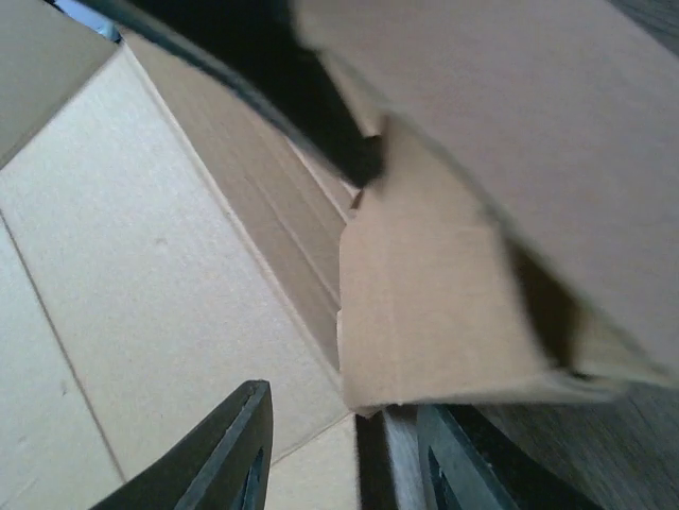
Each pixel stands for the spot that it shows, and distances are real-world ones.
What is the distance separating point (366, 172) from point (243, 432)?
52 millimetres

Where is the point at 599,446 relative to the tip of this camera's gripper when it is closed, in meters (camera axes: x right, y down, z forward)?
(0.068, 0.016, 0.013)

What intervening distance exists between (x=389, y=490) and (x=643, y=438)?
0.07 m

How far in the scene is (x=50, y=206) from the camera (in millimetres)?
195

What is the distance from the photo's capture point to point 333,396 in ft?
0.47

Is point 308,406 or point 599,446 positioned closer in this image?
point 599,446

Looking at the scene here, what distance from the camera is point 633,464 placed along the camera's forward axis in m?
0.10

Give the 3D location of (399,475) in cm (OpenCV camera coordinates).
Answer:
(1.9, 6.6, 12.4)

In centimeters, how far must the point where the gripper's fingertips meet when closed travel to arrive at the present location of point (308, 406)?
5.6

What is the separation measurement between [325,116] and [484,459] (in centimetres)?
5.6

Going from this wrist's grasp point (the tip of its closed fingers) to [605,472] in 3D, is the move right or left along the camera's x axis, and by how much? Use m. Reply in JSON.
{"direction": "right", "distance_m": 0.068}

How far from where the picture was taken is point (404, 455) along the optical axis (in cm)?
12.6

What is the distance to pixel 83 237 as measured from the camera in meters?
0.19

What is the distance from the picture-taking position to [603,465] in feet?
0.35

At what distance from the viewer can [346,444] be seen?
5.37 inches

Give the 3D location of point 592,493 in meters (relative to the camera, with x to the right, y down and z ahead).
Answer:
(0.065, 0.061, 0.105)

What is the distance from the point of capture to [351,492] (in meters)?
0.13

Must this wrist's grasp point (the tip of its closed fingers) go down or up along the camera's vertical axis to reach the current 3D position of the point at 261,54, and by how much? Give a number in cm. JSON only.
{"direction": "up", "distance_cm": 5.9}

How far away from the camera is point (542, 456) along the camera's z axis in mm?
113

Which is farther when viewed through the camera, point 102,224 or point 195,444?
point 102,224

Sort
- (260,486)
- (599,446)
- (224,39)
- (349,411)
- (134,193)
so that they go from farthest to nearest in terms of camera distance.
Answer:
(134,193), (349,411), (599,446), (260,486), (224,39)

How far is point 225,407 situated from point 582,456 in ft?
0.31

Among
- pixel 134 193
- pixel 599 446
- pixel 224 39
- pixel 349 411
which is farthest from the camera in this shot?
pixel 134 193

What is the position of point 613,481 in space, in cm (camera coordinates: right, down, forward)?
(7.0, 5.8, 10.4)

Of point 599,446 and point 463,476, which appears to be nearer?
point 463,476
